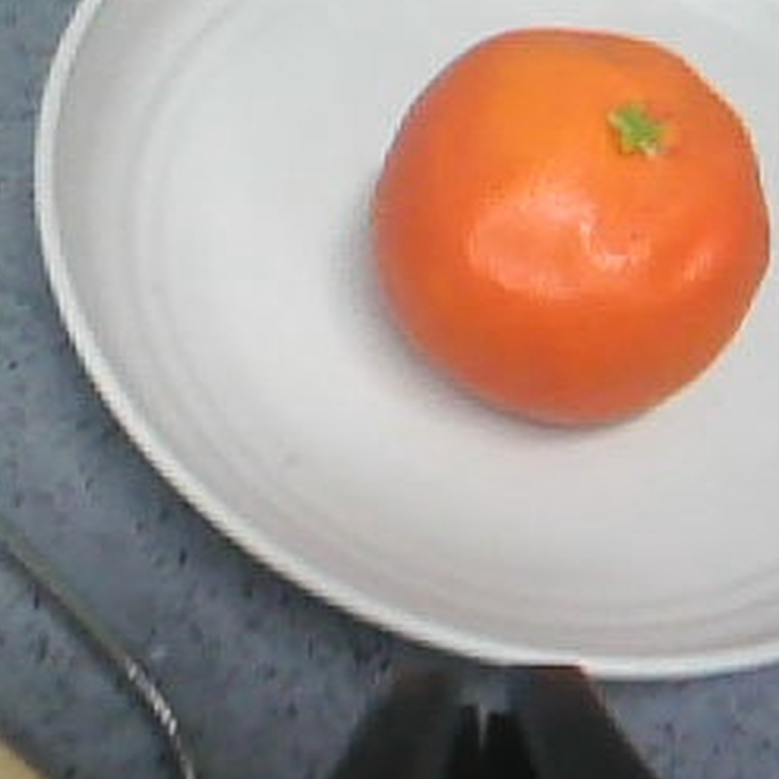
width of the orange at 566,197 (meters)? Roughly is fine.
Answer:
0.07
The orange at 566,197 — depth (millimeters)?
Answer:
252
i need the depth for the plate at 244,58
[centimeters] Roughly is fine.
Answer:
32
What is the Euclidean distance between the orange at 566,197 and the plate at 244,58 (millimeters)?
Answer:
99
